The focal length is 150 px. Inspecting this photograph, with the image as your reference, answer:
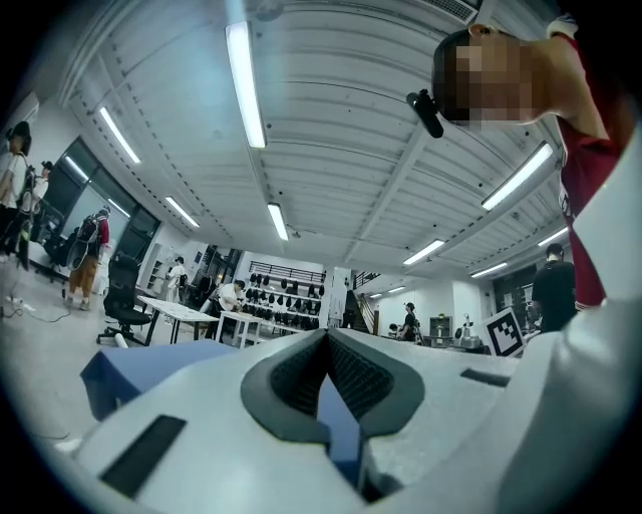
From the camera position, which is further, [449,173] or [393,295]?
[393,295]

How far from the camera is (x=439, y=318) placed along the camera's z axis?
3.77m

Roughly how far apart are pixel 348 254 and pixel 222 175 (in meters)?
3.43

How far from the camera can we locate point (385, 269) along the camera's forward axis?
455.2 cm

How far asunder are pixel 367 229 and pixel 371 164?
1.39 m

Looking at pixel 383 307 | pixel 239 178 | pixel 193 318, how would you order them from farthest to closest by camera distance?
pixel 383 307
pixel 239 178
pixel 193 318

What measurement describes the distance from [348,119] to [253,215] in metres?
2.72

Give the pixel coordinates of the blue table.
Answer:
(141, 364)

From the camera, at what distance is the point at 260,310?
3497 millimetres

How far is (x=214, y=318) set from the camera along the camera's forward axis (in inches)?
62.17

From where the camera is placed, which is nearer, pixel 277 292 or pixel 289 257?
pixel 277 292

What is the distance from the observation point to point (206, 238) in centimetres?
411.8

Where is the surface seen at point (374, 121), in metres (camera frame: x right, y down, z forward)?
(0.564, -1.451, 1.285)

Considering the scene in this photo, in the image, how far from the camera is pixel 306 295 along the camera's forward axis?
3826 millimetres

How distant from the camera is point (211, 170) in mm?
2090

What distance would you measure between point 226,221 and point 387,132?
4.00 metres

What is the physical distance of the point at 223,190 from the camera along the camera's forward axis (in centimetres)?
255.1

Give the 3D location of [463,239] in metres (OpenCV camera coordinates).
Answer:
(2.978, -0.334, 2.507)
